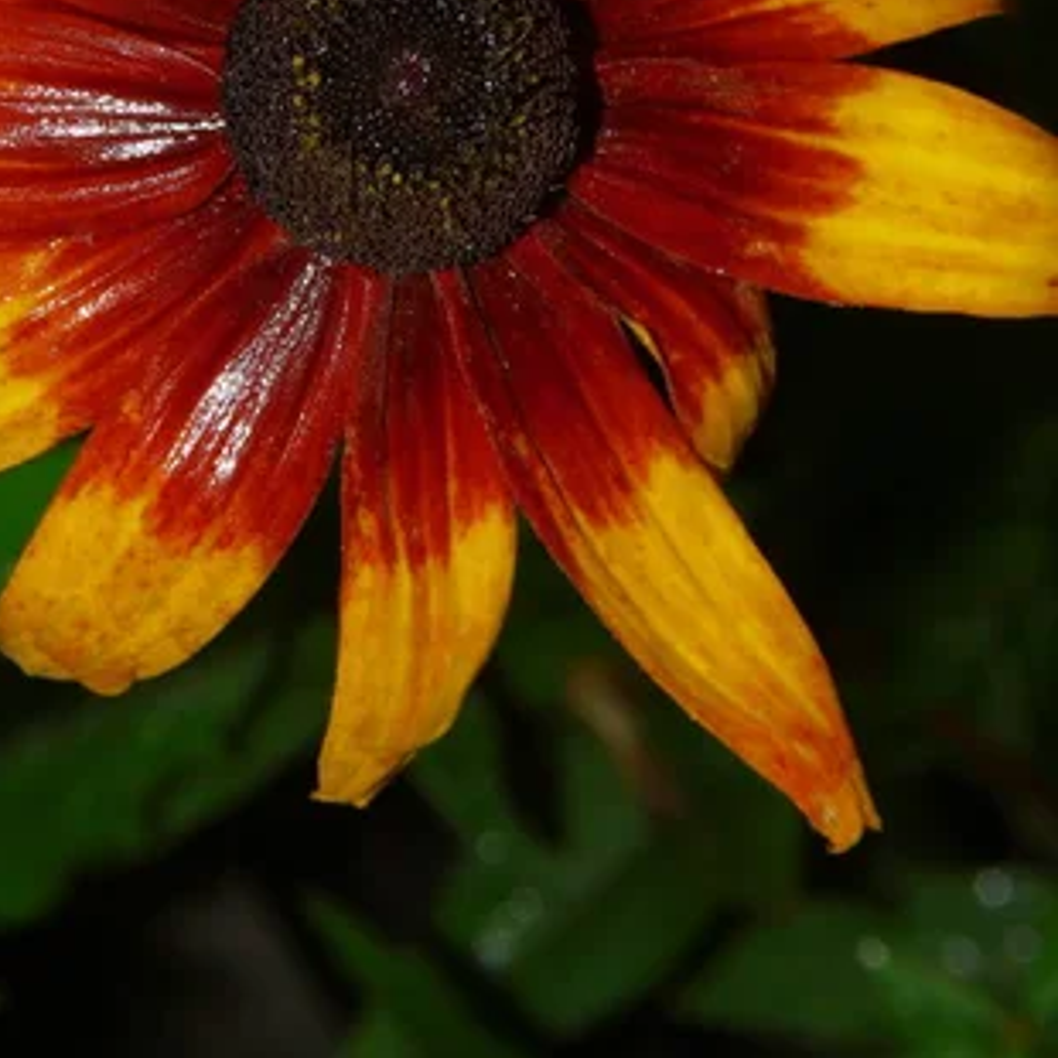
Query: What is the longest dimension of the flower petal at pixel [653, 534]? [meters] Round it.
Result: About 0.04 m.
Query: Work out how far the flower petal at pixel [653, 534] is from the camera's viewpoint. [meters] Round it.
Result: About 0.22 m.
Query: Can you tell whether the flower petal at pixel [653, 534] is broader than 0.02 m? Write 1 for yes and 0 for no.
Result: 0
Query: Along the viewing direction, how far away is the flower disc floret at pixel [404, 93]? [meters] Round it.
Result: About 0.22 m.
